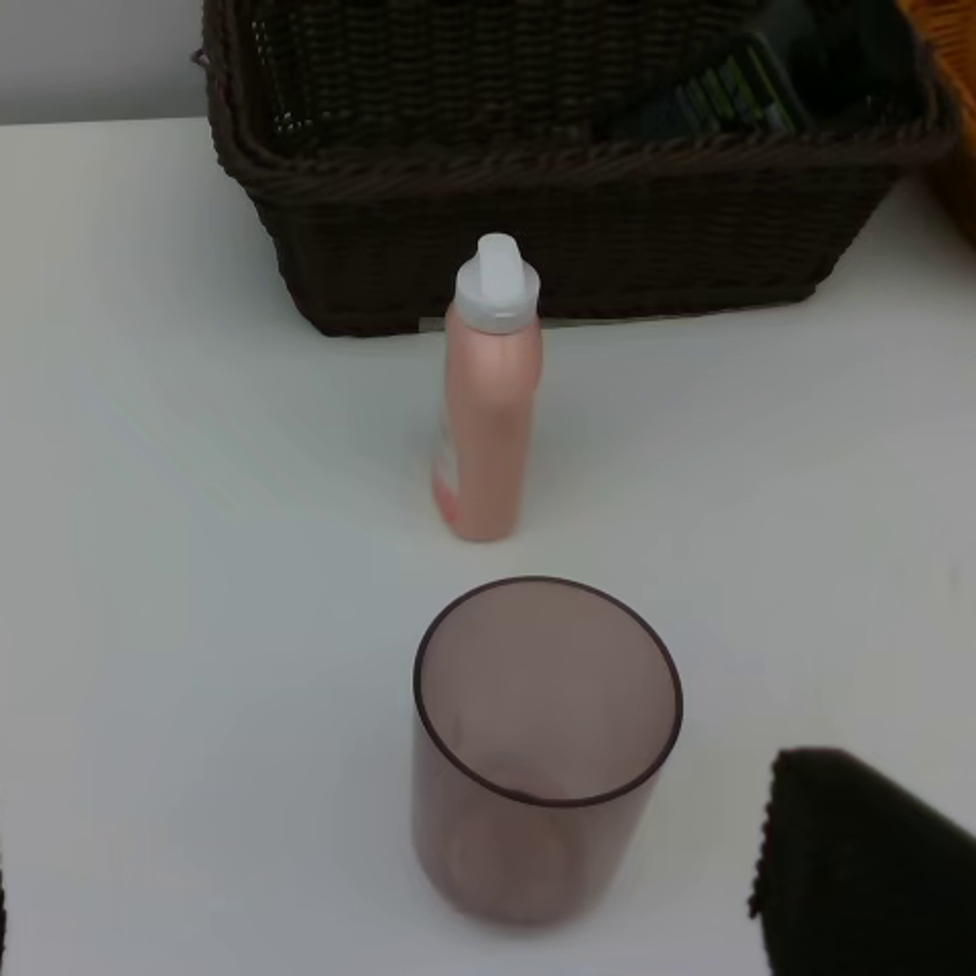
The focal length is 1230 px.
If a gradient fades the image to black at its bottom edge, which of the pink bottle located at 493,326 or the cup would be dimmed more?
the cup
I want to add a text label beside the cup on its side facing the gripper. Should it go to the right or left of the cup?
left
If a gradient fades the image to black at its top edge, which of the cup or the pink bottle located at 493,326 would be dimmed more?
the pink bottle
